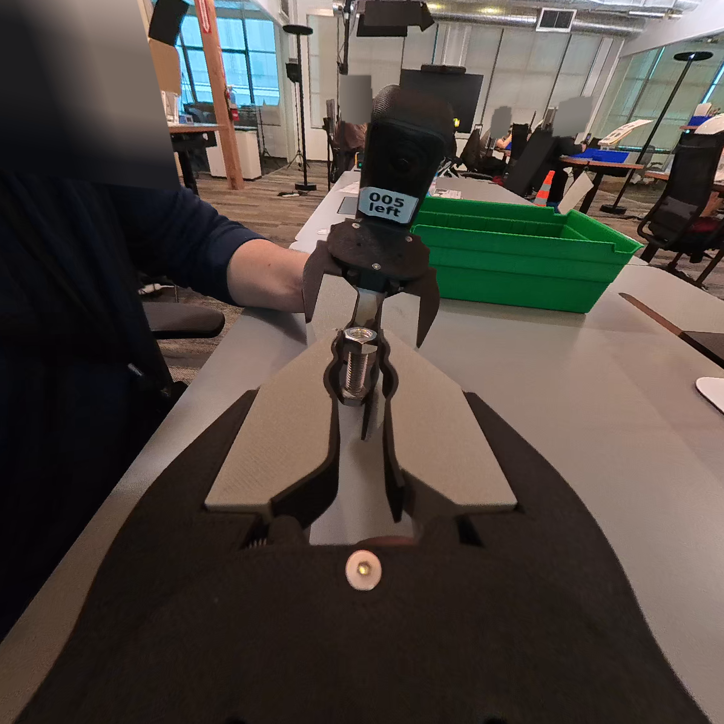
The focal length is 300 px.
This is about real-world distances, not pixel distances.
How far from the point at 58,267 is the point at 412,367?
293 mm

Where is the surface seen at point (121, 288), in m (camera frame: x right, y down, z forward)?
(-0.228, -0.069, 0.288)

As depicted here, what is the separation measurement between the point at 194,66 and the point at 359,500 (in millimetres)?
6998

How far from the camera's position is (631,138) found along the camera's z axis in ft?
16.086

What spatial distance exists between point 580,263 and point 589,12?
7971 mm

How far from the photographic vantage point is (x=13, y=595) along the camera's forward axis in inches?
8.24

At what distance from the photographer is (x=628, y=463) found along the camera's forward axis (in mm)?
243

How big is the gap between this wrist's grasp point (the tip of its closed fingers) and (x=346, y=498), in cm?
12.1

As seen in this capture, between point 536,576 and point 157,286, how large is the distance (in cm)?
235.0

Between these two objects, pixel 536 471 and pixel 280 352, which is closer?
pixel 536 471

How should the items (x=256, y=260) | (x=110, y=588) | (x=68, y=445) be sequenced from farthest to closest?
(x=256, y=260) > (x=68, y=445) > (x=110, y=588)

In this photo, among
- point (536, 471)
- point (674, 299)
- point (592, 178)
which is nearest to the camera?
point (536, 471)

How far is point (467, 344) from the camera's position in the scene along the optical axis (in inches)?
14.36

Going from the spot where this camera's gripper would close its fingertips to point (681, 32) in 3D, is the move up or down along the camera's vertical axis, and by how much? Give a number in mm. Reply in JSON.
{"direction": "up", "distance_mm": 4953}

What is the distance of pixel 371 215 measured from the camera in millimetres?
227

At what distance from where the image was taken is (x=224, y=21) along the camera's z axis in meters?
4.997

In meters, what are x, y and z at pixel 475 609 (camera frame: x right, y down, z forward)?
(0.017, 0.037, 0.045)

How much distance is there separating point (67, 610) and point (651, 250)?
381.0cm

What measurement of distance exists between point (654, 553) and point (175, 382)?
0.478 meters

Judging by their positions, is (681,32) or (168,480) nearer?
(168,480)

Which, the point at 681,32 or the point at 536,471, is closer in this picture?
the point at 536,471

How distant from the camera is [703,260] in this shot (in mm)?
2769

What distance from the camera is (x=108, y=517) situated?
18.9 centimetres

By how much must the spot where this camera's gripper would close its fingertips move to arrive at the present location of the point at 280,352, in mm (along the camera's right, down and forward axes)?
(-89, 4, 179)

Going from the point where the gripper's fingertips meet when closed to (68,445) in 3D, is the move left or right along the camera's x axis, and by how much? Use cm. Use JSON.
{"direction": "left", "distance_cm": 23.0}

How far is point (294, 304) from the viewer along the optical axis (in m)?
0.354

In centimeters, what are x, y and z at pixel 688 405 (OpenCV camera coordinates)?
(32.4, 4.3, 30.1)
